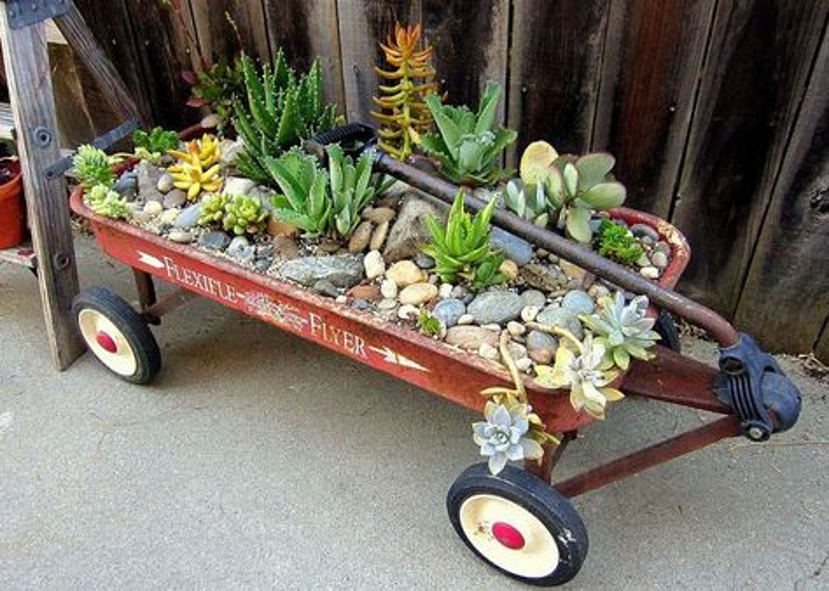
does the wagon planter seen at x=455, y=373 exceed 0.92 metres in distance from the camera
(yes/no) yes
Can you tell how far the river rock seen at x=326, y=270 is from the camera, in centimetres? roughly 167.8 centimetres
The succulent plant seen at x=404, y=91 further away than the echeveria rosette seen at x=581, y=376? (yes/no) yes
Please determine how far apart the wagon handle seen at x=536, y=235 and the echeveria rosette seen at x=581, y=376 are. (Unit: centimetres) roughly 22.8 centimetres
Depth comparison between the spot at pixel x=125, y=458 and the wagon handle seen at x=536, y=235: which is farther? the spot at pixel x=125, y=458
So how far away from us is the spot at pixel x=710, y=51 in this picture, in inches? roughly 71.4 inches
